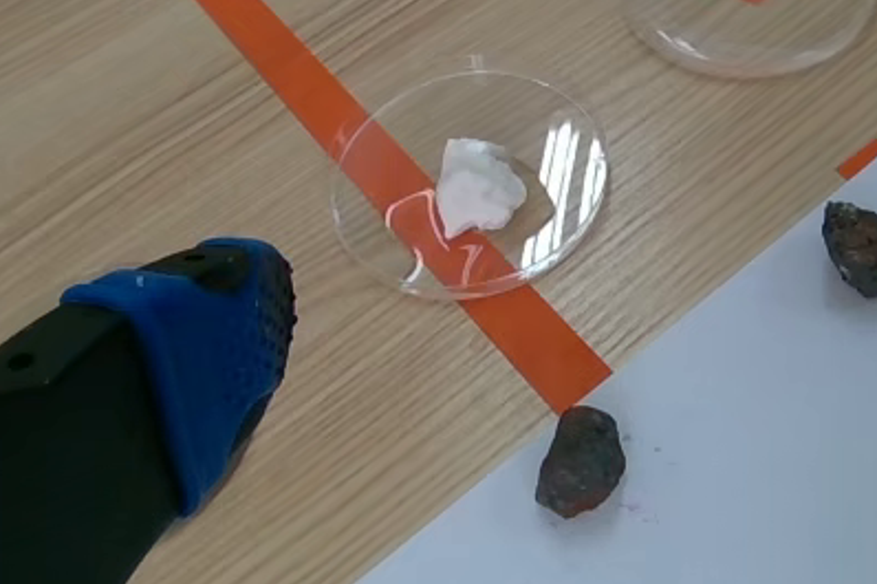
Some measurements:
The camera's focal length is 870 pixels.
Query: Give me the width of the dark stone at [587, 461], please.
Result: Edge to edge, the dark stone at [587, 461] spans 1.9 centimetres.
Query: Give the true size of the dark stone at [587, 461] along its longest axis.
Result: Lengthwise, the dark stone at [587, 461] comes in at around 2.8 centimetres.
